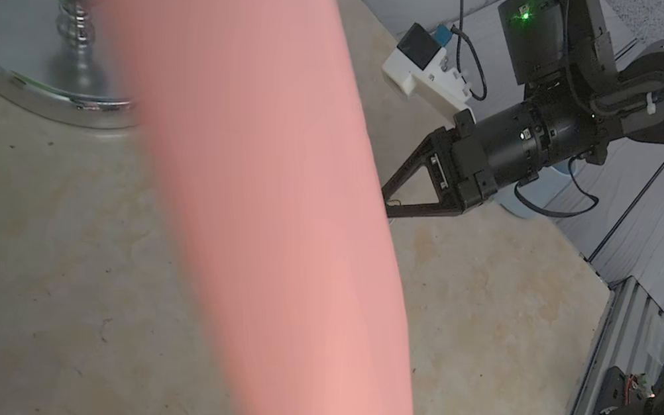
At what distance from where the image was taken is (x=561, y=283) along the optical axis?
1.904ft

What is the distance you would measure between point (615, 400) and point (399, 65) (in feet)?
1.470

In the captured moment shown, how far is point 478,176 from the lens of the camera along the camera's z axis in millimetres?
344

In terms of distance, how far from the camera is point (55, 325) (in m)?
0.314

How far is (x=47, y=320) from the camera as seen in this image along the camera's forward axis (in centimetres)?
31.4

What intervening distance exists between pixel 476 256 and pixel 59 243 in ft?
1.350

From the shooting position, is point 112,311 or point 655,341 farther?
point 655,341

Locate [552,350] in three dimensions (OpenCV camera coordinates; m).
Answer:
(0.275, 0.164, 0.498)

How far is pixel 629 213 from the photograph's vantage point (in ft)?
2.219

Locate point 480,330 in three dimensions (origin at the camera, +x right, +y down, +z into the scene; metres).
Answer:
(0.167, 0.129, 0.466)

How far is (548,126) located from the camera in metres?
0.343

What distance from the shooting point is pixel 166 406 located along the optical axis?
30.7 centimetres

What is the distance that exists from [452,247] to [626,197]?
0.371m

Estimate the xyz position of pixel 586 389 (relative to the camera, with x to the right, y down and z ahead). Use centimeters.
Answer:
(31.5, 20.8, 48.2)

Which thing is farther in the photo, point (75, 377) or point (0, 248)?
point (0, 248)

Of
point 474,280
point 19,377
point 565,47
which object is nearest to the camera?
point 19,377

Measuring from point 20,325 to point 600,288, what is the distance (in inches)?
26.87

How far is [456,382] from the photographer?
413mm

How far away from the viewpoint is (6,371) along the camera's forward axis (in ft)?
0.949

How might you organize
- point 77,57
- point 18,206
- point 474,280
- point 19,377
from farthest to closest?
point 474,280
point 77,57
point 18,206
point 19,377

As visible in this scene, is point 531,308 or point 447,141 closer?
point 447,141

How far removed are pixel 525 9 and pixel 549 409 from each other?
37.6 centimetres

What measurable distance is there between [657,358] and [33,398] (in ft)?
2.387
